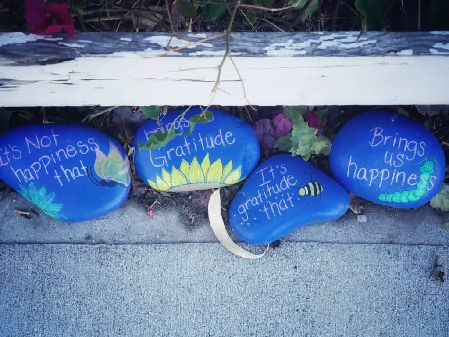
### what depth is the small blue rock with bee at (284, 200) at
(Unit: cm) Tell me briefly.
Around 64.5 cm.

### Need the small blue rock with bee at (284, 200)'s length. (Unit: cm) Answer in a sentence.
I make the small blue rock with bee at (284, 200) about 12.8 cm.

